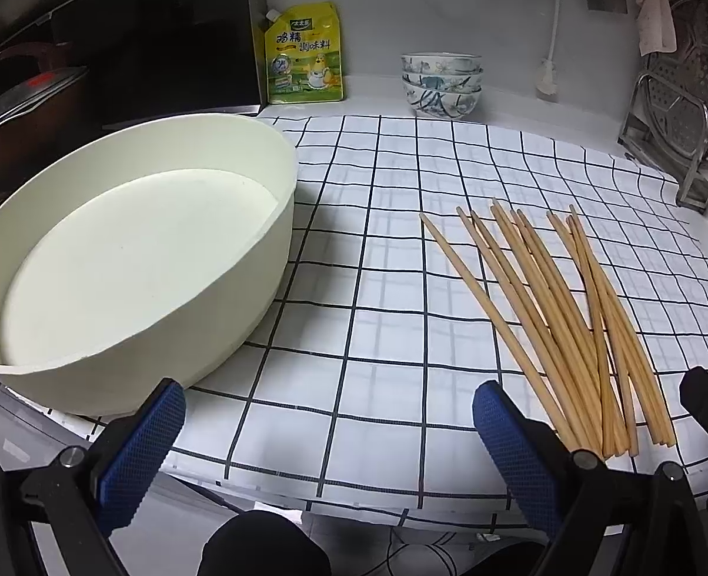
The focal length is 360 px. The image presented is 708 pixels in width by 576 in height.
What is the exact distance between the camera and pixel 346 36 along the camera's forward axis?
1.593 feet

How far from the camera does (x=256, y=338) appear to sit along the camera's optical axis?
21.8 cm

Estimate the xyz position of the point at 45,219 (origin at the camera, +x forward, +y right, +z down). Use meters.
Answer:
(0.255, -0.304, -0.067)

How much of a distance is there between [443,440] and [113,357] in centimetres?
16.2

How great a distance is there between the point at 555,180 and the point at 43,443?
146.9 centimetres

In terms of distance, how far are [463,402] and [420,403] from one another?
0.98 inches

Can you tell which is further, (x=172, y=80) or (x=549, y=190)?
(x=172, y=80)

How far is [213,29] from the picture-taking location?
0.416 m

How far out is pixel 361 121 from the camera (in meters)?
0.431

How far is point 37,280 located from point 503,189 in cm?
45.6

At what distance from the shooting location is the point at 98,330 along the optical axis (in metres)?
0.186

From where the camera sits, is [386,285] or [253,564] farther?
[253,564]

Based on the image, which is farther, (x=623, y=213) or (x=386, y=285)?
(x=623, y=213)

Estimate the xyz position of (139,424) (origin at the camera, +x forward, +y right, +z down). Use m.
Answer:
(0.077, -0.055, 0.036)

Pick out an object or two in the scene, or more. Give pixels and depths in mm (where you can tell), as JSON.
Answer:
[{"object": "lidded pot", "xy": [19, 116]}, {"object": "yellow seasoning pouch", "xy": [307, 55], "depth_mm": 493}, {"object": "large cream round basin", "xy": [119, 263], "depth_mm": 229}]

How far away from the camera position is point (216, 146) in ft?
0.997

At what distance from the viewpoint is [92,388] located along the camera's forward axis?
0.128 m

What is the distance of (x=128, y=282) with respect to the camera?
0.216m
